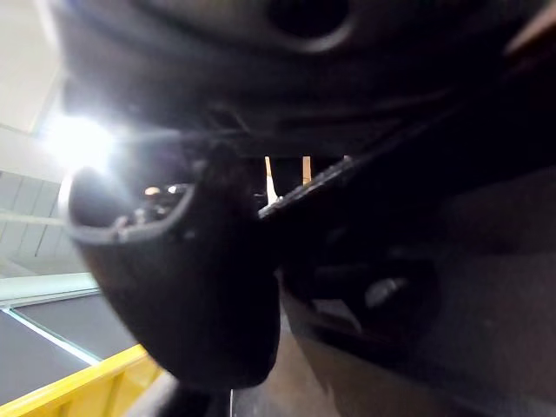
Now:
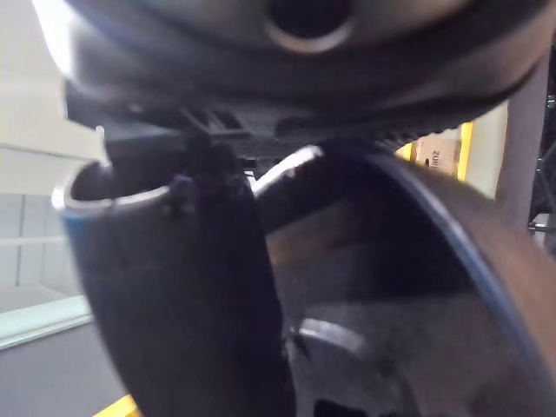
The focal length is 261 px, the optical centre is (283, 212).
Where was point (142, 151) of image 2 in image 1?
moved
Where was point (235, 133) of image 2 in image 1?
on the gripper
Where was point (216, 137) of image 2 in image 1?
on the gripper
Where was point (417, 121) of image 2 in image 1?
on the gripper
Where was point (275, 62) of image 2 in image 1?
on the gripper
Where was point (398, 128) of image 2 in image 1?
on the gripper
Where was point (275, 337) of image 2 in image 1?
on the gripper
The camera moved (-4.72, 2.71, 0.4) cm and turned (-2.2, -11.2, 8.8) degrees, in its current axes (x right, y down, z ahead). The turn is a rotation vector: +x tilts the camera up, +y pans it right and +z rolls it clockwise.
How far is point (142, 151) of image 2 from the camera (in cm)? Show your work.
Same point in image 1: it moved, so can't triangulate
Depth: about 6.2 cm
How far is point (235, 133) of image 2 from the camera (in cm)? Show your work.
Same point in image 1: it moves with the camera, so can't triangulate
Depth: about 7.0 cm
